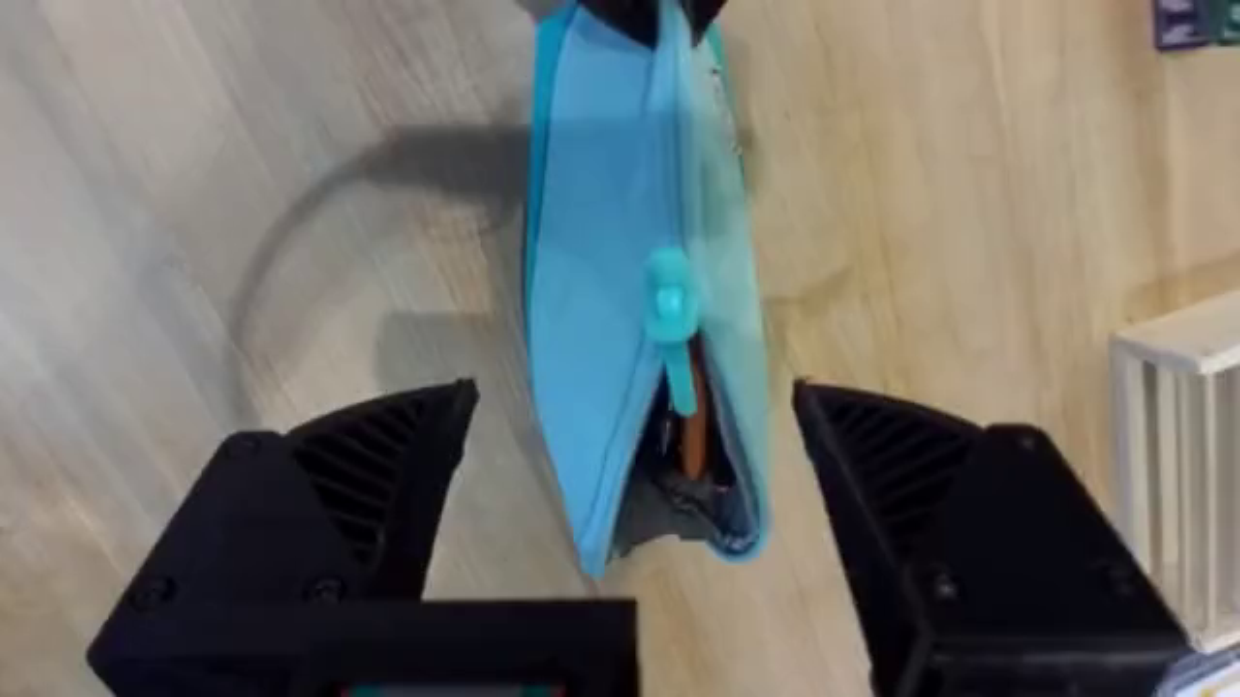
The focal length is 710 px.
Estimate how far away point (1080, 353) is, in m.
0.391
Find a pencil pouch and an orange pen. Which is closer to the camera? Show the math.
Pencil pouch: at (620, 291), depth ≈ 24.9 cm
Orange pen: at (686, 430), depth ≈ 27.6 cm
Comparison: 24.9 < 27.6
Closer to the camera: pencil pouch
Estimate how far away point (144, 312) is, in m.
0.290
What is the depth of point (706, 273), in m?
0.236
